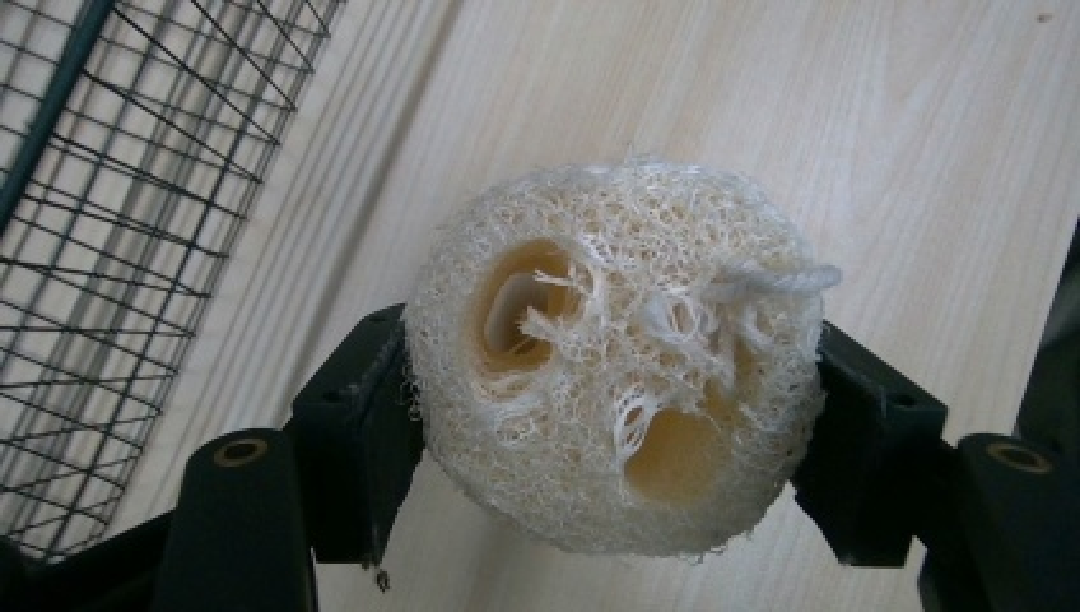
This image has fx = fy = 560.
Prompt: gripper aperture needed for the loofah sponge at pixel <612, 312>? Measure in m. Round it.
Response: 0.06 meters

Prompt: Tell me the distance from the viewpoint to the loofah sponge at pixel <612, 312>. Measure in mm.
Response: 76 millimeters

